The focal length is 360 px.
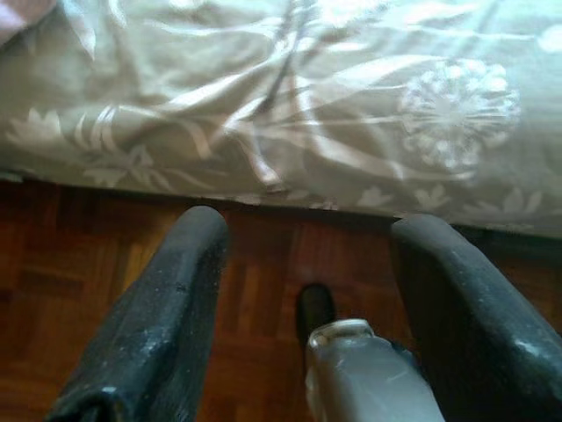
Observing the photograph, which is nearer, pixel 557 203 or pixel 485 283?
pixel 485 283

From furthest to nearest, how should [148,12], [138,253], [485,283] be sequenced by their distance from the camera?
[138,253] > [148,12] > [485,283]

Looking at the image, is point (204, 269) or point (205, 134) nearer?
point (204, 269)

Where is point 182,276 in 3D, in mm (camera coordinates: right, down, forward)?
(-18, 12, 65)

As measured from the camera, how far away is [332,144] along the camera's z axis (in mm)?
284

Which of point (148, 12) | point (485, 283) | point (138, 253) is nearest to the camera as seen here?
point (485, 283)

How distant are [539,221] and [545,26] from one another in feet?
0.541

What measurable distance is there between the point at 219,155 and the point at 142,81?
7.9 centimetres

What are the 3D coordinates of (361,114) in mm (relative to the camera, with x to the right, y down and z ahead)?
(62, -73, 272)

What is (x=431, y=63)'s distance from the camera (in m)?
0.265

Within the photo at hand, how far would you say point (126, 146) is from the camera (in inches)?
11.74

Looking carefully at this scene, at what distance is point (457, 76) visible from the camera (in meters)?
0.265

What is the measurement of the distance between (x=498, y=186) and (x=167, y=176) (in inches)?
11.53

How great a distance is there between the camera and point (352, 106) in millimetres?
270

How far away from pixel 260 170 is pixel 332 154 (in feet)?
0.201

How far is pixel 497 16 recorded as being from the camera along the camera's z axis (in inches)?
10.47

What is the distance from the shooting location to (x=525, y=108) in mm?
265

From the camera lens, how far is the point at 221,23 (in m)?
0.264

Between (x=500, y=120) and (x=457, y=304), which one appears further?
(x=500, y=120)

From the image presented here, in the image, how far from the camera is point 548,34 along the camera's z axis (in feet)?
0.866

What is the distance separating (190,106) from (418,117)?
175mm

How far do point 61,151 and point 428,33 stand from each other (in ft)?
1.037

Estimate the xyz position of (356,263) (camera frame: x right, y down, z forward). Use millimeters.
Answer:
(147, 102, 679)
